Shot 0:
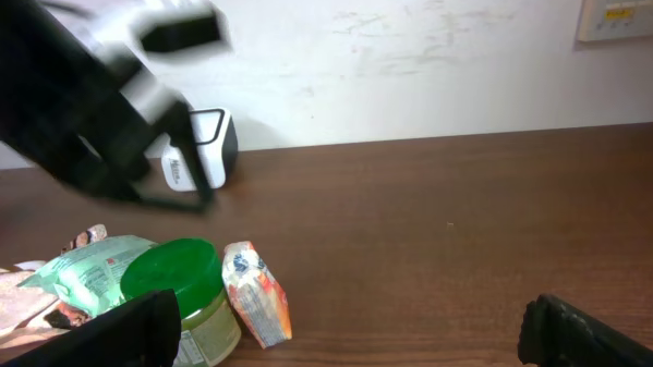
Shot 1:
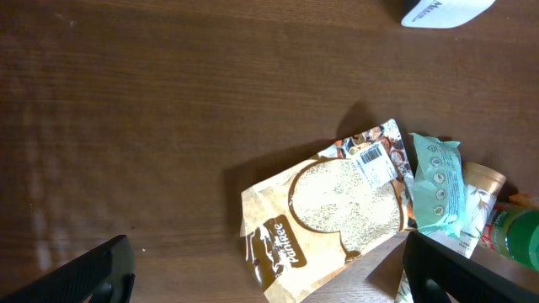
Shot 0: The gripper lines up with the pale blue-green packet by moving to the left.
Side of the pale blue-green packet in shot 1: right.
